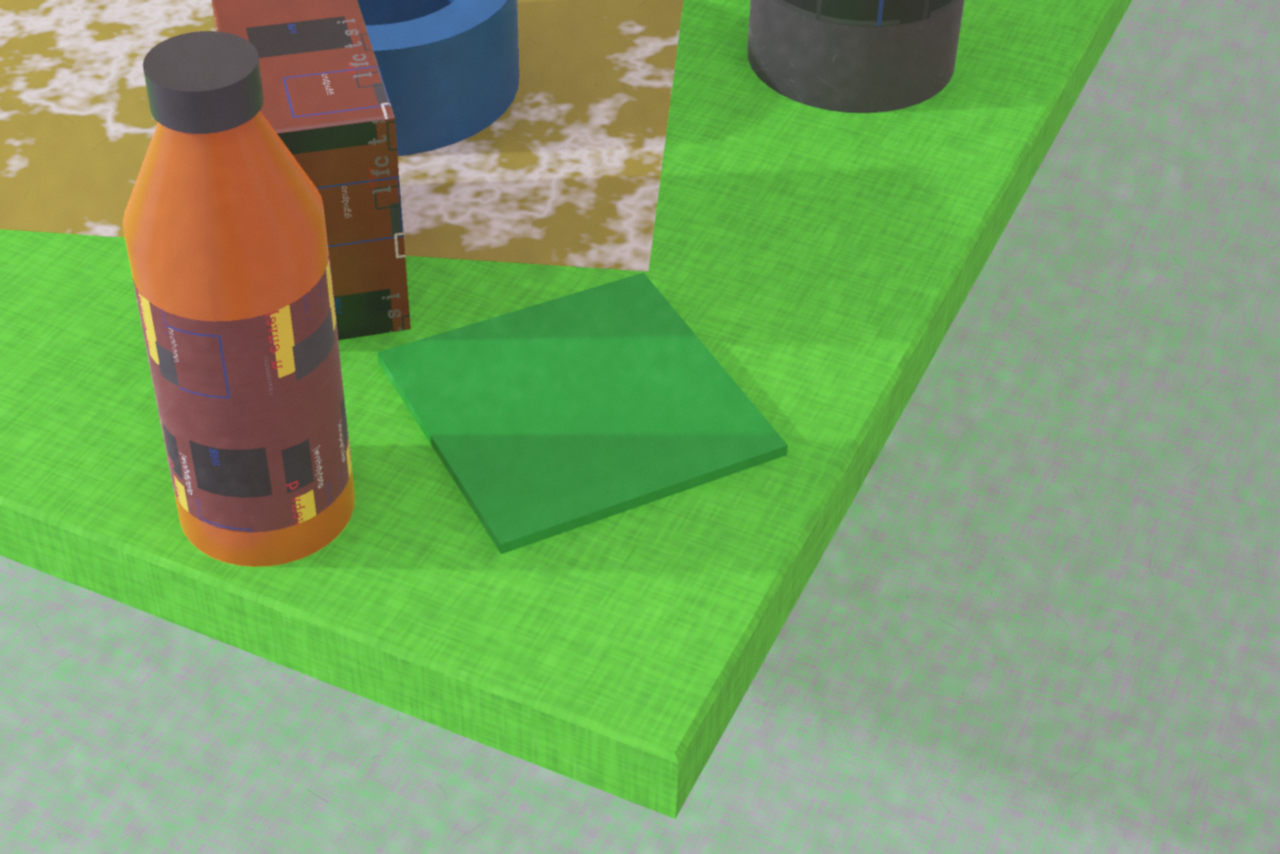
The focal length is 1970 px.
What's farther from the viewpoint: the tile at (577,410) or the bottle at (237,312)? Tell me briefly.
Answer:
Probably the tile.
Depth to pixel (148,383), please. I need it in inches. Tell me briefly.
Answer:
Around 26.3 in.
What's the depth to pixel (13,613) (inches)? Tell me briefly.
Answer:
55.2 in or so.
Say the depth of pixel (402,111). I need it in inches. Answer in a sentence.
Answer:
It's about 29.8 in away.
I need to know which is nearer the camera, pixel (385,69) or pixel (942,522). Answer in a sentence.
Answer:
Pixel (385,69) is in front.
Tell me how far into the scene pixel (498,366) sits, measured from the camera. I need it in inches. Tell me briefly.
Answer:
26.4 in or so.
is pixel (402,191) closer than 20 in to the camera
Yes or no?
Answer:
No.
